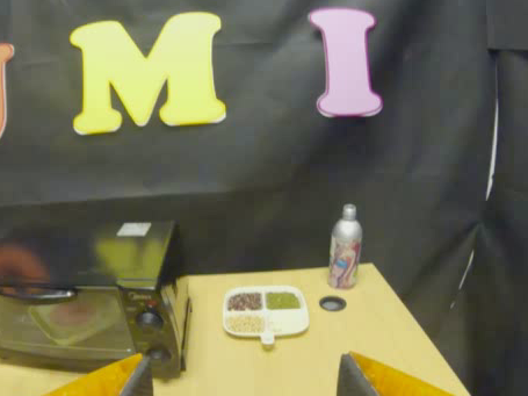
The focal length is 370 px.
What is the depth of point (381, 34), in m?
0.770
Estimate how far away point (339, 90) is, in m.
0.814
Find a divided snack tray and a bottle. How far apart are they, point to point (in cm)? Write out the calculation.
Divided snack tray: pixel (259, 307), depth ≈ 68.0 cm
Bottle: pixel (346, 229), depth ≈ 71.1 cm
Difference in the image plane ≈ 23.8 cm
Depth difference = 71.1 - 68.0 = 3.1 cm
Straight-line distance = √(difference in the image plane² + depth difference²) = √(23.8² + 3.1²) = 24.0 cm
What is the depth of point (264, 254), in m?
0.934
